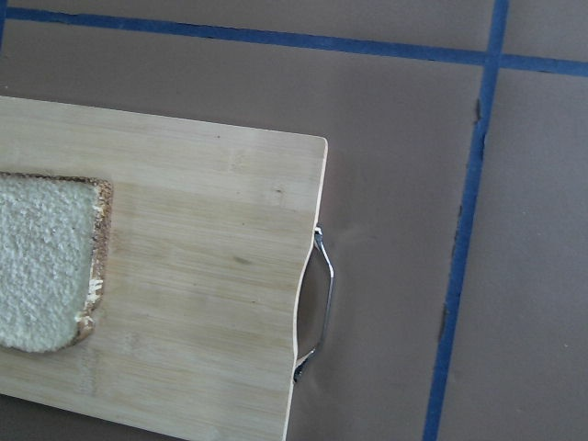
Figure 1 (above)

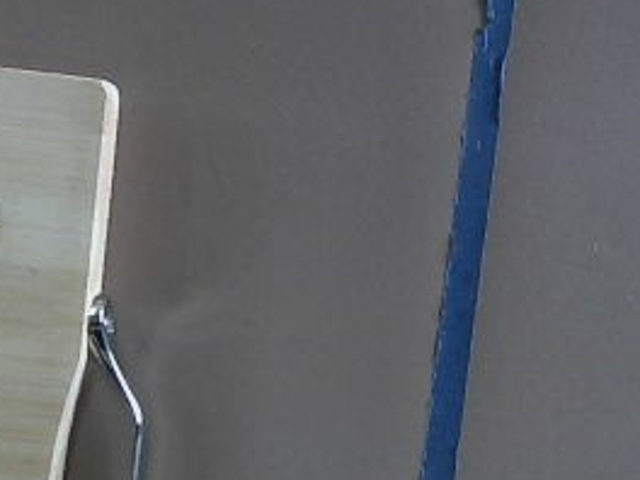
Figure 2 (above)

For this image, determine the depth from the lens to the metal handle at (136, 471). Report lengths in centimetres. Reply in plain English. The depth is 34.1 centimetres.
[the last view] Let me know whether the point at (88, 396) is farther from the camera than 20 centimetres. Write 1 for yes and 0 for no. 1
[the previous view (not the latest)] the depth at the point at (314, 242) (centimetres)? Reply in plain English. The depth is 31.8 centimetres.
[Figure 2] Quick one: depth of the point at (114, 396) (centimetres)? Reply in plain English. Around 34.0 centimetres.
